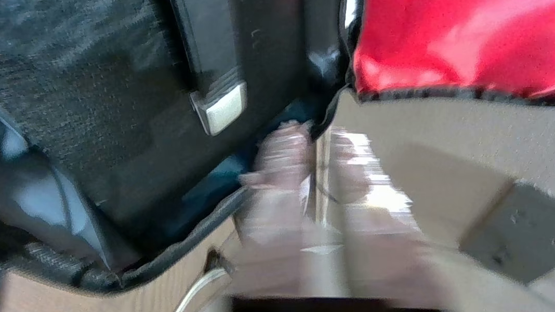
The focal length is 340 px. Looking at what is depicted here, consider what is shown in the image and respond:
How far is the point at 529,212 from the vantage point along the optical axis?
1.233 feet

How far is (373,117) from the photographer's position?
1.508ft

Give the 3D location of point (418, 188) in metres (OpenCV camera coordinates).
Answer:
(0.206, 0.048, 0.482)

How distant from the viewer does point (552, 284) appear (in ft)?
1.364

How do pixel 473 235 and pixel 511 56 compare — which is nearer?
pixel 511 56

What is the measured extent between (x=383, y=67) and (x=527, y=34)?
0.344 feet

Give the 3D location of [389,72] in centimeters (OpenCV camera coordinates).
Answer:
(9.6, -7.1, 28.4)

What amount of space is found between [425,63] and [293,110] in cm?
11.8

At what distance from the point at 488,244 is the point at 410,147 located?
176 millimetres

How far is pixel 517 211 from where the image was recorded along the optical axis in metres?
0.386

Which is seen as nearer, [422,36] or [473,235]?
[422,36]

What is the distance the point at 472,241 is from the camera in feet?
1.537

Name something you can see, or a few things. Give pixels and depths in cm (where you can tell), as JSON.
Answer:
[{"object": "case", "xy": [84, 90]}, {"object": "lid", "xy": [464, 28], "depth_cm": 25.0}]

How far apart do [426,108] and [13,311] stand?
1.612 feet

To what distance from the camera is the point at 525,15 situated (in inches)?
9.20

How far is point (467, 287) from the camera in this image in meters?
0.543

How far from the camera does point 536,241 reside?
392 mm

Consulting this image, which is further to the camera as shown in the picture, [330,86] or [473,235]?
[473,235]
